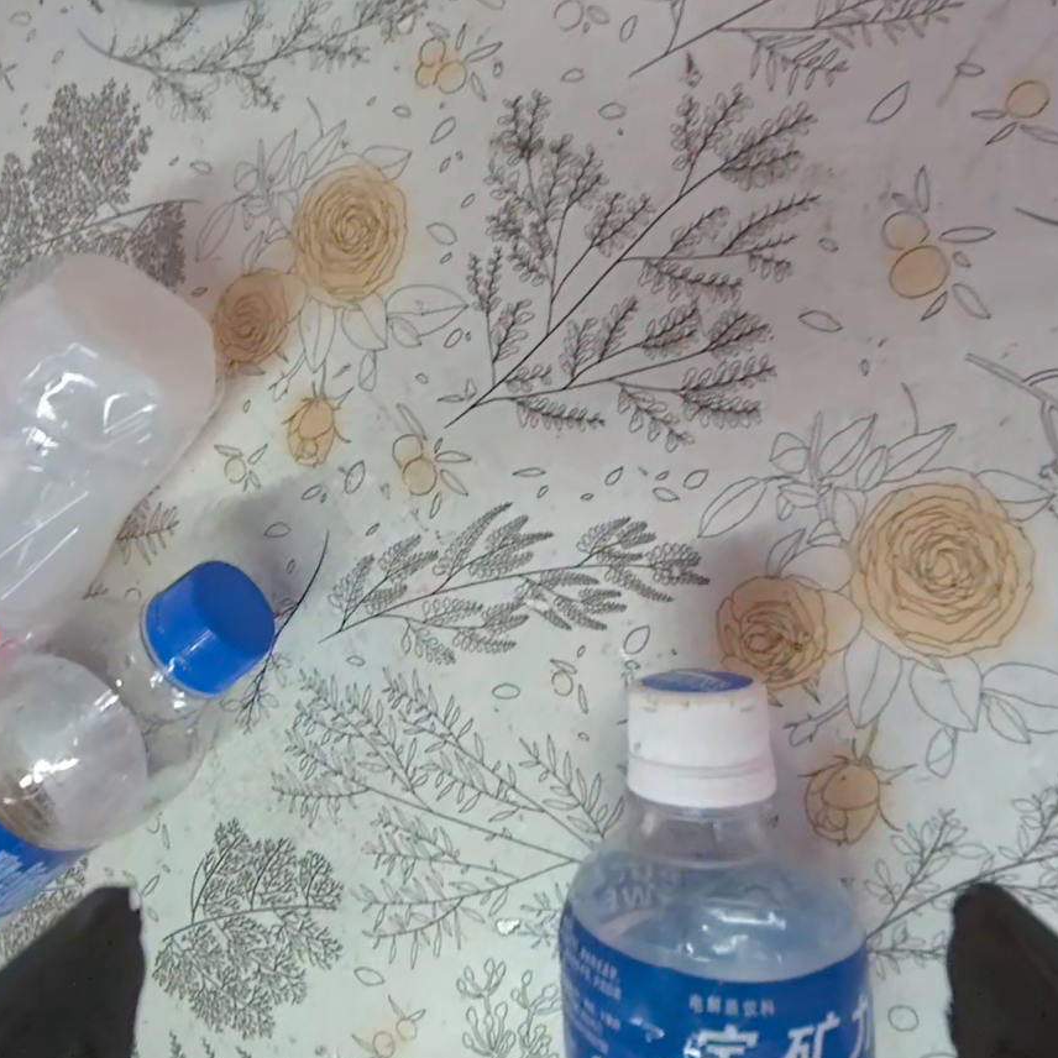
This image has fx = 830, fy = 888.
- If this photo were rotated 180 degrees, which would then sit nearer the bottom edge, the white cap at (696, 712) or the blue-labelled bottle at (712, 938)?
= the white cap
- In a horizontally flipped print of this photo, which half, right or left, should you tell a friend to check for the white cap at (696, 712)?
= left
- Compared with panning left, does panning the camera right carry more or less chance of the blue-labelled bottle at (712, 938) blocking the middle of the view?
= more
